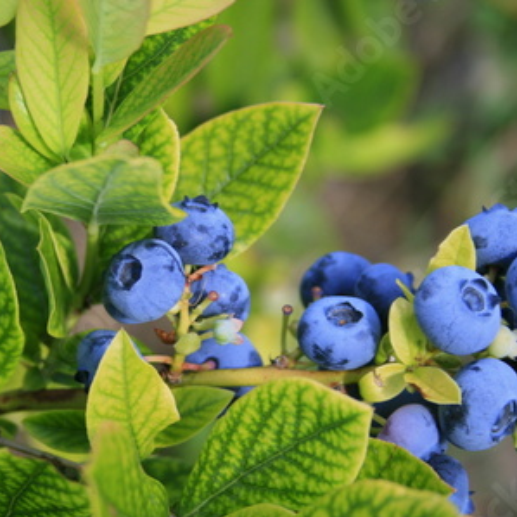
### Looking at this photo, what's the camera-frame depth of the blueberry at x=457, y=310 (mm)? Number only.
211

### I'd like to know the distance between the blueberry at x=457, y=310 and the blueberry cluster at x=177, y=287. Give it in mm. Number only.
46

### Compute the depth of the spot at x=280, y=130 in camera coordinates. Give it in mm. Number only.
235

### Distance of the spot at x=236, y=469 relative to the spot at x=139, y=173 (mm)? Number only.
50

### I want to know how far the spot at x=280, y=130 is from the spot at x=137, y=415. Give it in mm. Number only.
61

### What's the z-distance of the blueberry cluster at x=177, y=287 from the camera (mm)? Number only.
219

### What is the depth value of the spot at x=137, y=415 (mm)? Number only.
208

